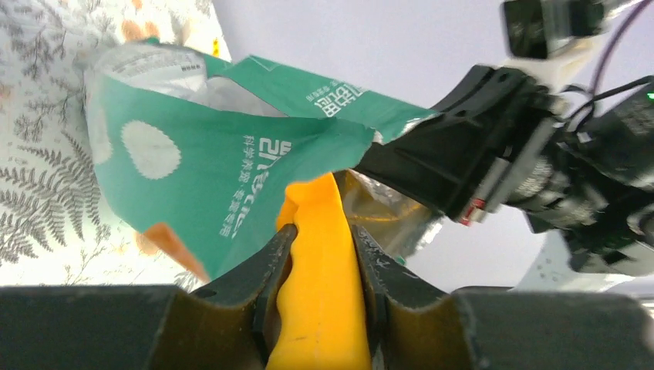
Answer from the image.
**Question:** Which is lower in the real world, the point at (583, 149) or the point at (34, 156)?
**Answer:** It's the point at (34, 156).

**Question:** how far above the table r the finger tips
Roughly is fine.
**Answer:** I'd estimate 289 millimeters.

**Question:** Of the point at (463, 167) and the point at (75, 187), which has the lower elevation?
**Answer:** It's the point at (75, 187).

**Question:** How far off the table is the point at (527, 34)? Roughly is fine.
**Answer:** It's 418 millimeters up.

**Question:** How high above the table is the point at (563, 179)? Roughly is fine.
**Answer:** Its height is 430 millimeters.

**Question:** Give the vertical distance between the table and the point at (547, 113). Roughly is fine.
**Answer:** It's 415 millimeters up.

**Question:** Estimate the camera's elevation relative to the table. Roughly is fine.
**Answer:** The camera is at 335 millimeters.

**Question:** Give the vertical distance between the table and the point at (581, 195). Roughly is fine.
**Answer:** It's 445 millimeters up.

